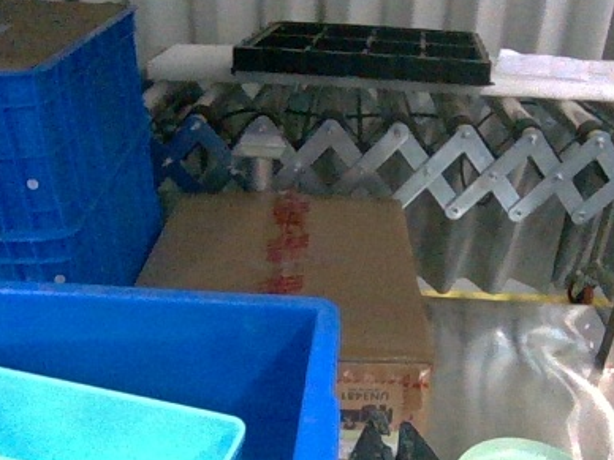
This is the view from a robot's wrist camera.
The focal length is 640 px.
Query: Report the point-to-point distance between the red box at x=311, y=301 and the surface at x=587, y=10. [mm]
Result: I can't spot any red box.
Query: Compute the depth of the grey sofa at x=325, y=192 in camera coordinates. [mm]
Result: This photo doesn't show any grey sofa.
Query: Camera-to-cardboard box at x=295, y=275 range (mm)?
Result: I'd estimate 871 millimeters.
